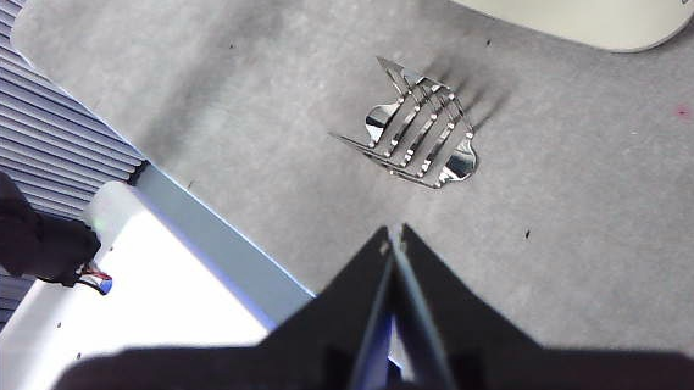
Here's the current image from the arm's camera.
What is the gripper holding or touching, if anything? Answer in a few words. Nothing, it is empty.
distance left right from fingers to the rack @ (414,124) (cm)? 1.6 right
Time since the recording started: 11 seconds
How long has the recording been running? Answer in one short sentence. The recording has been running for 11 seconds.
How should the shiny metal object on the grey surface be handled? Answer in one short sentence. Grip it gently by its thin metal bars so it doesn't bend or slip.
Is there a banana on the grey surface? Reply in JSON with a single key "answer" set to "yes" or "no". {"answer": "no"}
